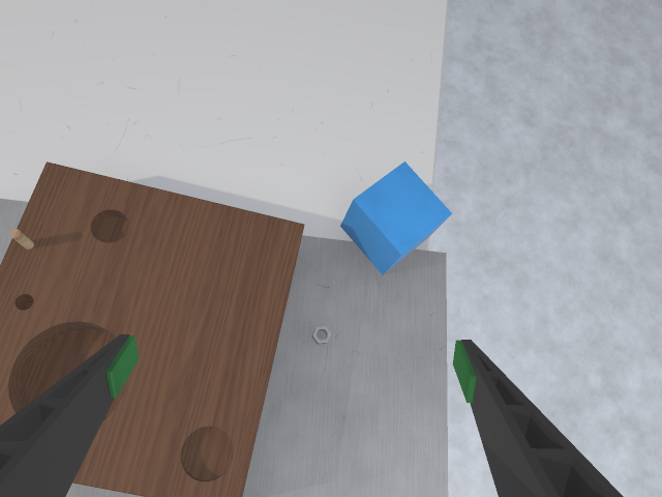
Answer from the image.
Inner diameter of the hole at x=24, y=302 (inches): 0.3 inches
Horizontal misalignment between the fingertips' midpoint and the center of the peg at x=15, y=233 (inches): 5.6 inches
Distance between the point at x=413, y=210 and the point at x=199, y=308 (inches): 5.1 inches
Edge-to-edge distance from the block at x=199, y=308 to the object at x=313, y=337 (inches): 0.8 inches
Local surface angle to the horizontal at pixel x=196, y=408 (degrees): 0°
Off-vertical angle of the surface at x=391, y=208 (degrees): 90°
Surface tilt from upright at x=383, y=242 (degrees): 1°
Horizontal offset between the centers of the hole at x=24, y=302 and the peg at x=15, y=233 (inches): 1.2 inches
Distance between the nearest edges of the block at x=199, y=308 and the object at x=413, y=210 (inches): 1.2 inches
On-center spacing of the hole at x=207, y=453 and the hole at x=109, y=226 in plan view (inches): 4.9 inches
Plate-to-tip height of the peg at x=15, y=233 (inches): 0.7 inches
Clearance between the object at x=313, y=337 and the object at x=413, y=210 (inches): 2.0 inches
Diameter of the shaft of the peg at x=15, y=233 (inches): 0.2 inches
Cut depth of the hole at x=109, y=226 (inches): 0.4 inches
